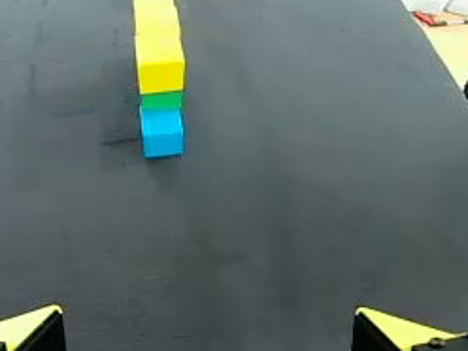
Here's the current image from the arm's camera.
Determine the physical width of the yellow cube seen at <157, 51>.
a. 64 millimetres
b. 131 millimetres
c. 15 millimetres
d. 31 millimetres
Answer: d. 31 millimetres
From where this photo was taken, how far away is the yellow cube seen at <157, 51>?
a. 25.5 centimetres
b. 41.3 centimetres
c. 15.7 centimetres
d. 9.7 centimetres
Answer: a. 25.5 centimetres
